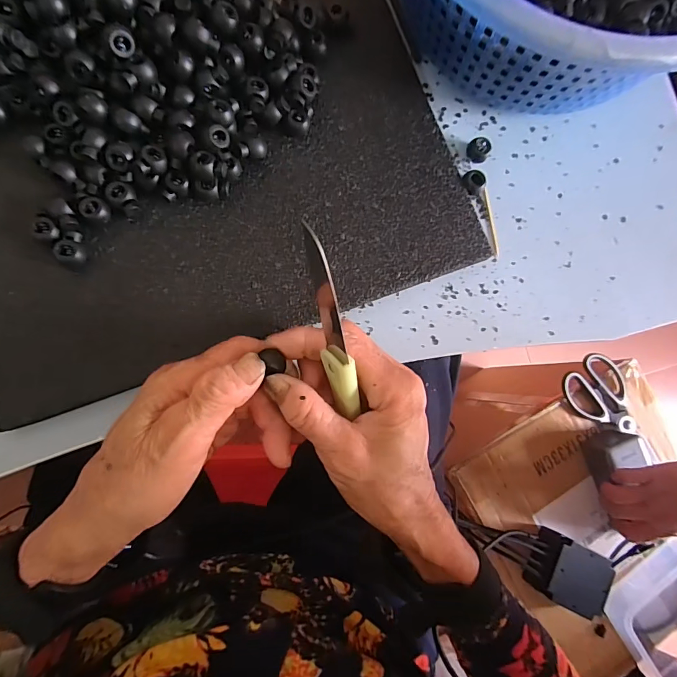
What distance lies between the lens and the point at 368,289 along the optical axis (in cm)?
27.8

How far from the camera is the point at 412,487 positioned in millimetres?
208

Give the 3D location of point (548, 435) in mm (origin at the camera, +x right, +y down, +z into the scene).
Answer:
(285, 132, 552)

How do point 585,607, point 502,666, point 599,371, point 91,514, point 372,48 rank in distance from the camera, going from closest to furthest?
point 91,514
point 502,666
point 372,48
point 585,607
point 599,371

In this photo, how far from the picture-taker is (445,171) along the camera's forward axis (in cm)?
29.6

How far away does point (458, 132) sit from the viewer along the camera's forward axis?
31.1cm

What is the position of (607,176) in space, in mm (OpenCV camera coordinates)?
(210, -127, 316)

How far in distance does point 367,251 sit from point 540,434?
415mm

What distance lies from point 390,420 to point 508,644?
15.8 cm

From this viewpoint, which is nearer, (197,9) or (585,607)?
(197,9)

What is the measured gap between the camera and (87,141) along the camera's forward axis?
0.808 feet

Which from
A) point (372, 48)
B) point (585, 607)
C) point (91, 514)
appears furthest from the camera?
point (585, 607)

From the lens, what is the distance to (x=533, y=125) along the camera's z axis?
31.6 centimetres

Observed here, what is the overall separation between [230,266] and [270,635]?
0.772ft

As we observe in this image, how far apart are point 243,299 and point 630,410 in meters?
0.589

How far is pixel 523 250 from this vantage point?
1.000ft

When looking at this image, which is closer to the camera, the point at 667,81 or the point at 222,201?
the point at 222,201

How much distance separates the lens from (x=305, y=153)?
28.7 cm

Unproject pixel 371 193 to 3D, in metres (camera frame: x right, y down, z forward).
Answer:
(0.023, -0.103, 0.288)

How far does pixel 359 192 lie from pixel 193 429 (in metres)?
0.195

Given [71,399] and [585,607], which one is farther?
[585,607]

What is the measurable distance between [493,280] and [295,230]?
0.149 meters

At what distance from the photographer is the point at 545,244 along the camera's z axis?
0.307 meters
